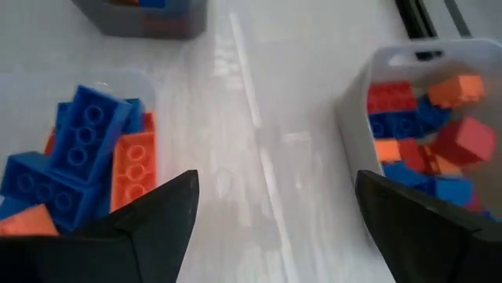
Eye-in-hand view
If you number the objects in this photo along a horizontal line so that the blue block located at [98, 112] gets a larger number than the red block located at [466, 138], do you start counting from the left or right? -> right
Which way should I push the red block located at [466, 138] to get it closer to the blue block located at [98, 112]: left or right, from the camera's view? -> left
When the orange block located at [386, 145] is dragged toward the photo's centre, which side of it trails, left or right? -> right
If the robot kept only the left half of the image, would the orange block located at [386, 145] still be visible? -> no
